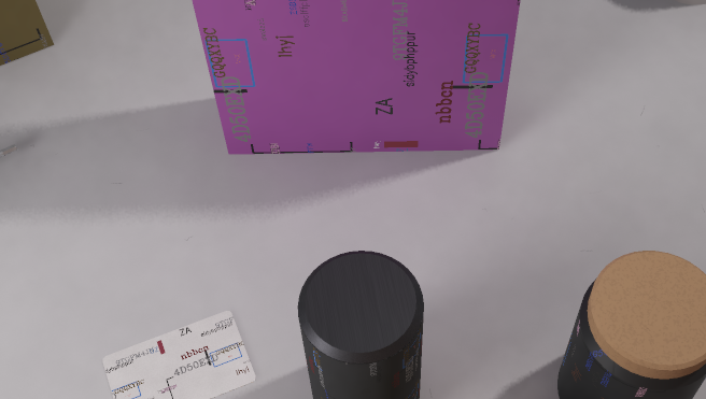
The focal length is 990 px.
What depth does the camera see the point at (424, 60) at?
(a) 25 centimetres
(b) 40 centimetres
(c) 64 centimetres
(d) 101 centimetres
c
How far from the camera would you say the card seen at (178, 370) is?
(a) 44 centimetres
(b) 63 centimetres
b
what depth is the can seen at (362, 337) at
(a) 88 centimetres
(b) 51 centimetres
b
What's the distance to the point at (136, 390) from the camera position?
(a) 109 centimetres
(b) 62 centimetres
b
At what distance from the camera does the point at (575, 209) appear?
(a) 131 centimetres
(b) 69 centimetres
(c) 36 centimetres
(d) 19 centimetres
b
